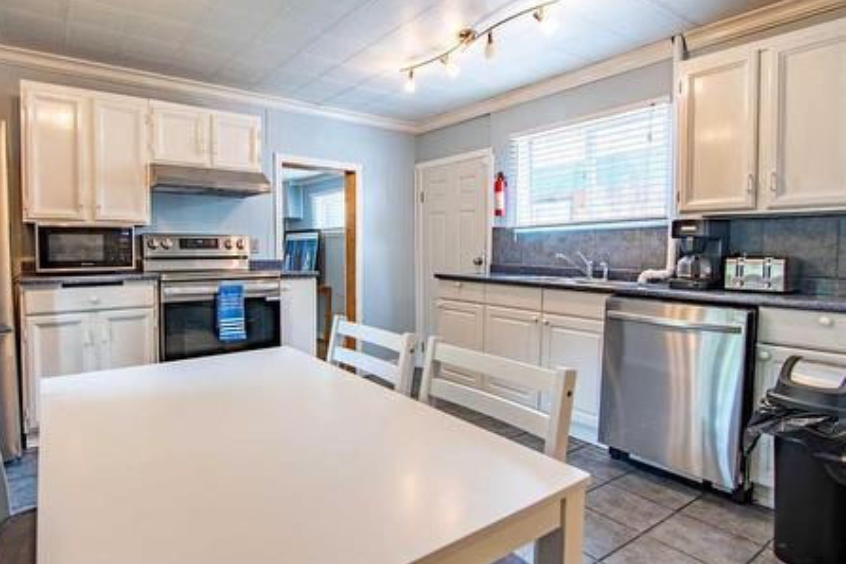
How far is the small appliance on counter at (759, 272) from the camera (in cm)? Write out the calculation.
Edges: (723, 271), (793, 276)
True size ≈ 34.5 cm
Apparent size = sqrt((793 - 723)^2 + (276 - 271)^2) = 70 px
Focal length ≈ 490 px
Depth = focal length * true size / apparent size = 490 * 34.5 / 70 = 241.5 cm
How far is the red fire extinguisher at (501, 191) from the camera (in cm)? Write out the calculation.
Edges: (501, 171), (498, 217)
True size ≈ 36.9 cm
Apparent size = sqrt((501 - 498)^2 + (217 - 171)^2) = 46 px
Depth = focal length * true size / apparent size = 490 * 36.9 / 46 = 393.1 cm
